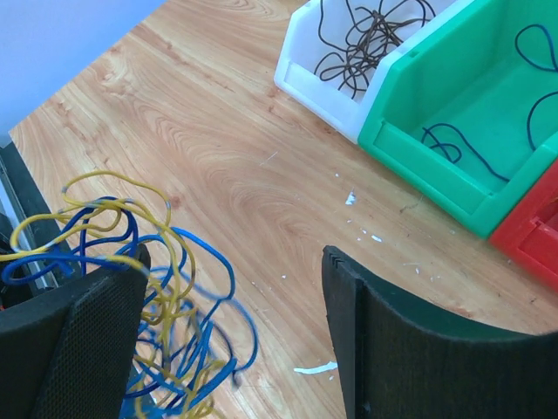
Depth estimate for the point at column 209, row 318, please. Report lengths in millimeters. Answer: The point at column 209, row 318 sits 302 millimeters from the camera.
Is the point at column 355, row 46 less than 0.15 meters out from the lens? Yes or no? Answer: no
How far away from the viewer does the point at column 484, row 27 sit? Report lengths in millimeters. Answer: The distance from the camera to the point at column 484, row 27 is 297 millimeters.
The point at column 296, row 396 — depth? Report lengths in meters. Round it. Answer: The point at column 296, row 396 appears at a camera distance of 0.26 meters.
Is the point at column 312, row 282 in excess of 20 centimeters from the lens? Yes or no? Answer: yes
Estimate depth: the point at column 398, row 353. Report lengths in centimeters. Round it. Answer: From where the picture was taken, the point at column 398, row 353 is about 8 centimeters away.
